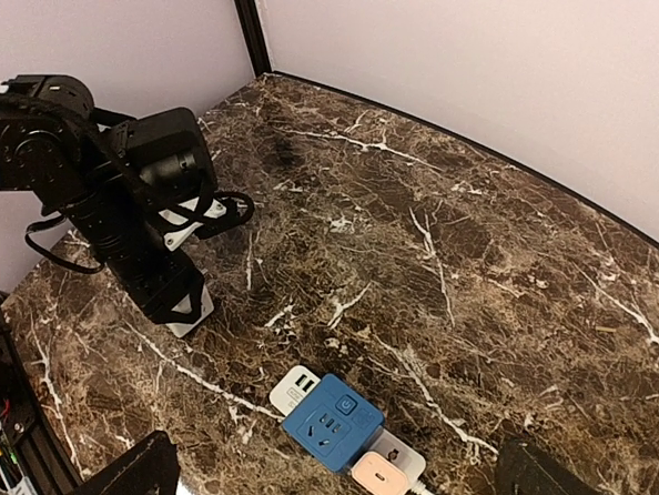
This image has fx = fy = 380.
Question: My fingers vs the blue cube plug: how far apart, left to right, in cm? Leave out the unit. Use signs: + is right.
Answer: -0.1

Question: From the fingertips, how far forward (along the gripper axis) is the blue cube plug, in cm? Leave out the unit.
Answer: 13.1

